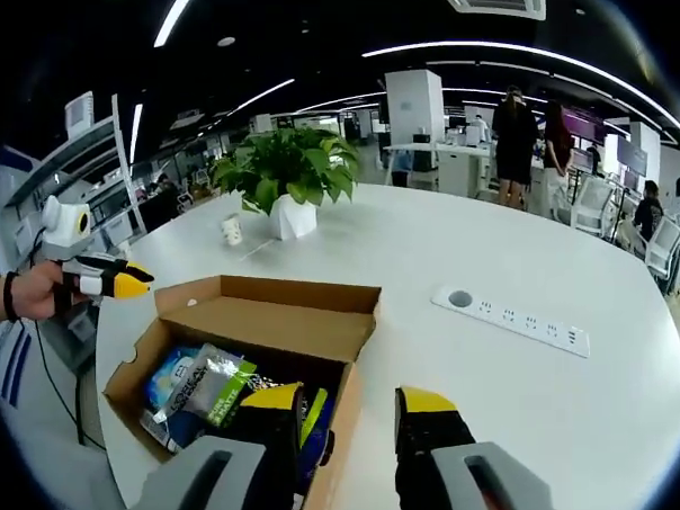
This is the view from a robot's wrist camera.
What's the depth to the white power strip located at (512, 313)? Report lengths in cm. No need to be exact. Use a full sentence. The depth of the white power strip located at (512, 313) is 29 cm.
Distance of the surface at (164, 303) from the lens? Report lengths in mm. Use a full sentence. The camera sees the surface at (164, 303) at a depth of 278 mm.
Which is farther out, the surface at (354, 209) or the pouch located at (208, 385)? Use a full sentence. Of the pair the surface at (354, 209) and the pouch located at (208, 385), the one farther out is the surface at (354, 209).
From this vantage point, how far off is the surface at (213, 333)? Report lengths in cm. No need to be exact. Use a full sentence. Along the camera's viewing axis, the surface at (213, 333) is 23 cm out.
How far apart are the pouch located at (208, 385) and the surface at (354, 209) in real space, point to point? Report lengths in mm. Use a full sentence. The pouch located at (208, 385) and the surface at (354, 209) sit about 670 mm from each other.
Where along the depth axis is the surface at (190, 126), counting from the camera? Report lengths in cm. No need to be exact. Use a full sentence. The camera sees the surface at (190, 126) at a depth of 463 cm.
